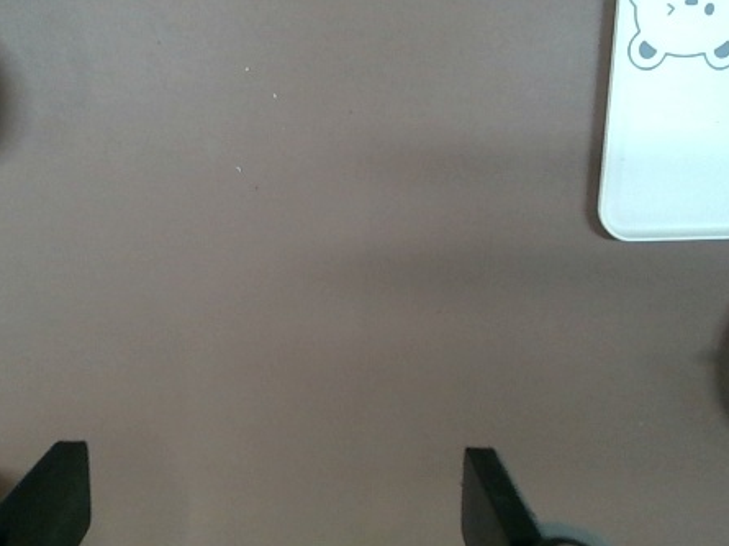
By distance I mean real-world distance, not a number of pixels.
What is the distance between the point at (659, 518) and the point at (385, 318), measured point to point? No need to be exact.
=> 38 cm
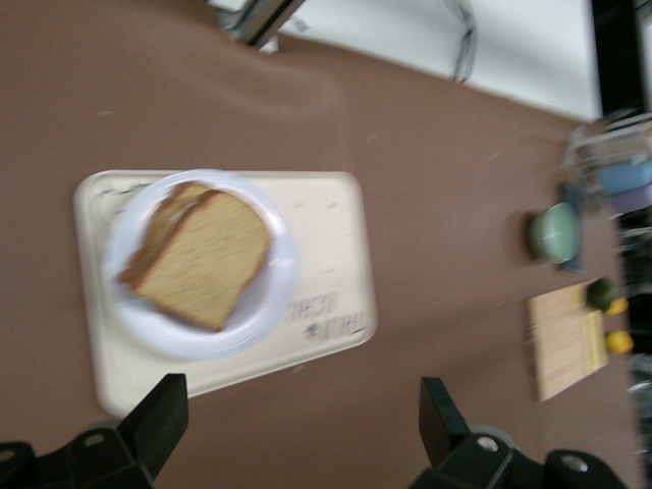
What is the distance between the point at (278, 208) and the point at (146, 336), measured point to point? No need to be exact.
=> 24 cm
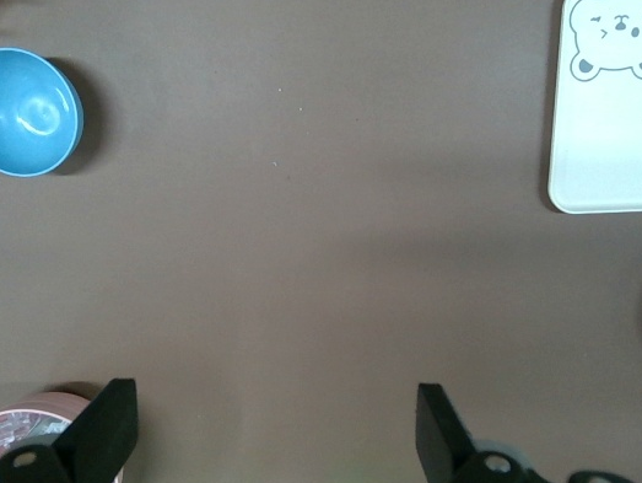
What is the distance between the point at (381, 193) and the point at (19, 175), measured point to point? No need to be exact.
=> 42 cm
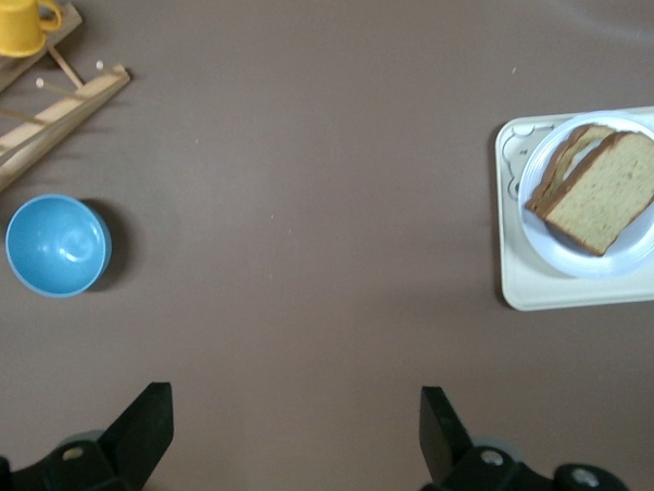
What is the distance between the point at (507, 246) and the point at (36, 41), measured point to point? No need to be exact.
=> 66 cm
